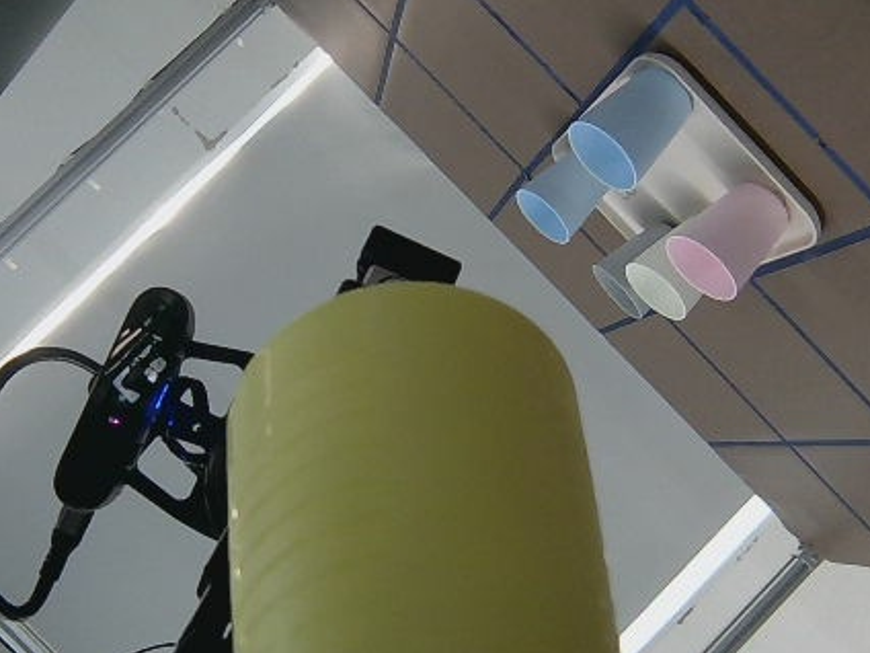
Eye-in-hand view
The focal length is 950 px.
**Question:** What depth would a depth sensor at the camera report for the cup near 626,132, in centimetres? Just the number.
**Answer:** 78.4

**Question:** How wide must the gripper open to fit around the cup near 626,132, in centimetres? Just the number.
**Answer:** 6.7

